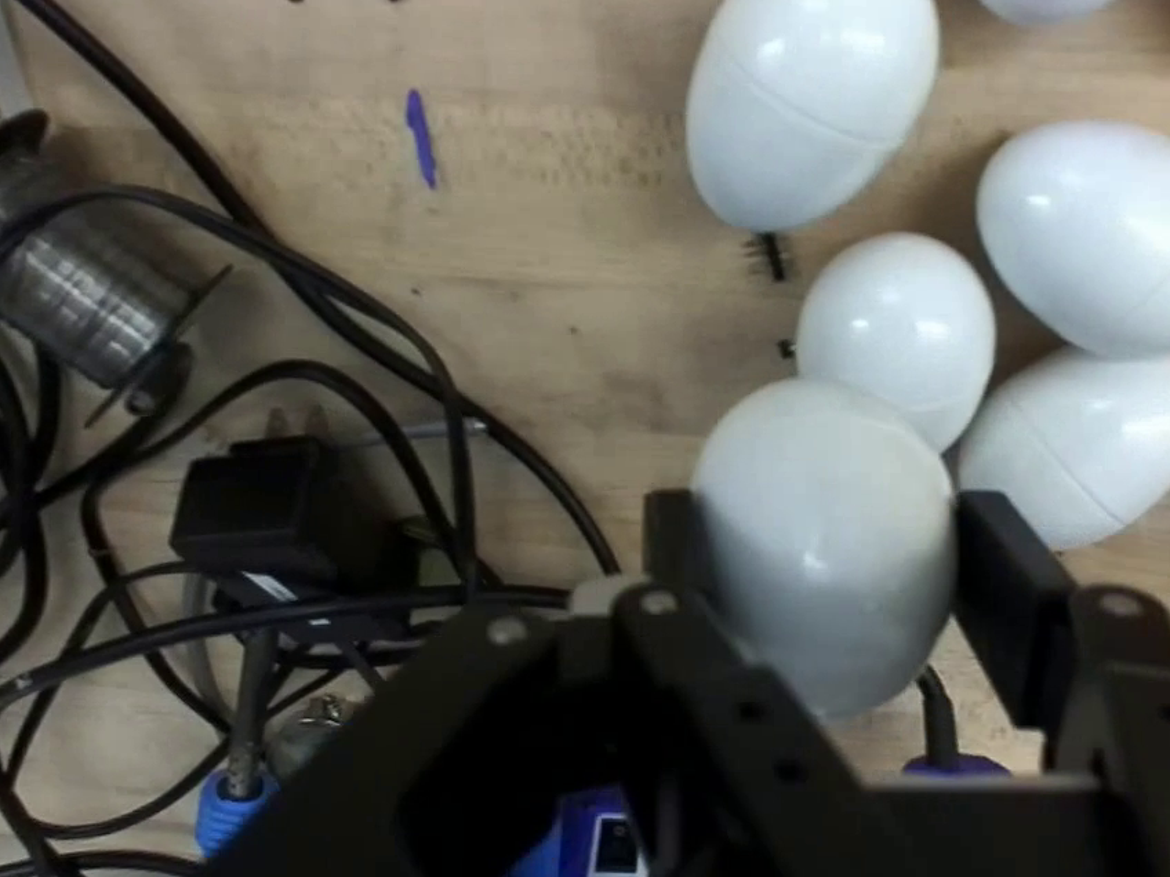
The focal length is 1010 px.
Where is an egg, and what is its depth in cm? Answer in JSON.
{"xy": [821, 47], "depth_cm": 18.6}
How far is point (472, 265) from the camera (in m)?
0.264
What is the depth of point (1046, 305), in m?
0.216
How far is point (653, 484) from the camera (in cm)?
30.1
